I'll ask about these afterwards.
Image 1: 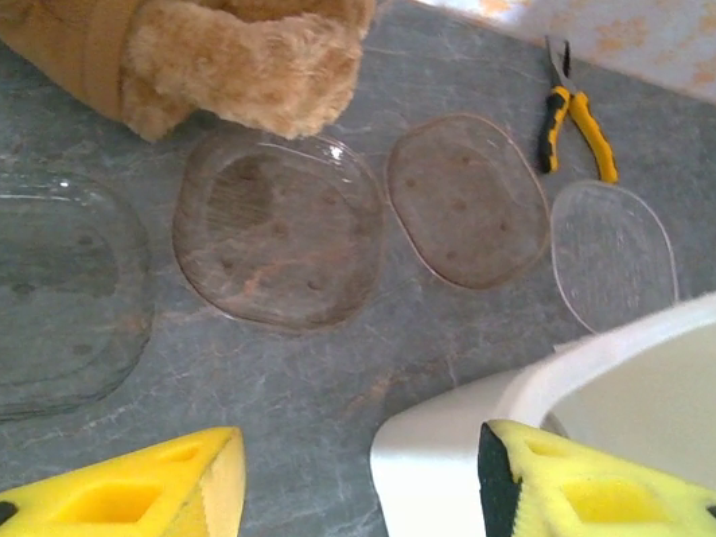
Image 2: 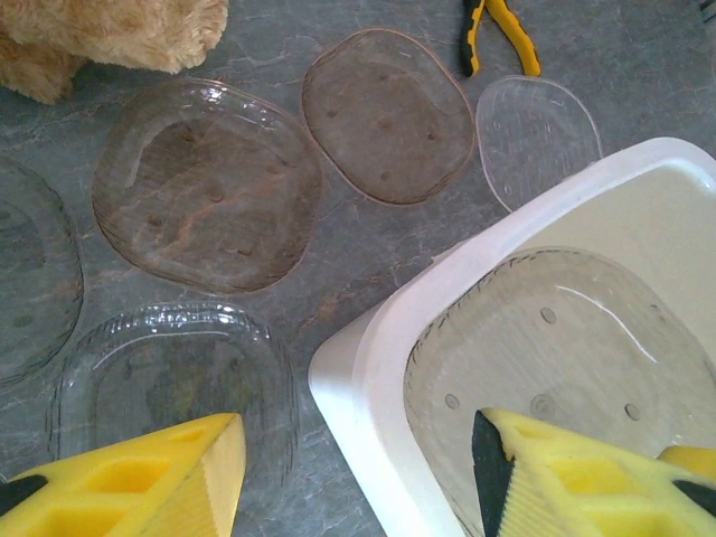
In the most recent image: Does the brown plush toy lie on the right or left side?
Left.
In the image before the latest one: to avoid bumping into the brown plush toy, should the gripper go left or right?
Right.
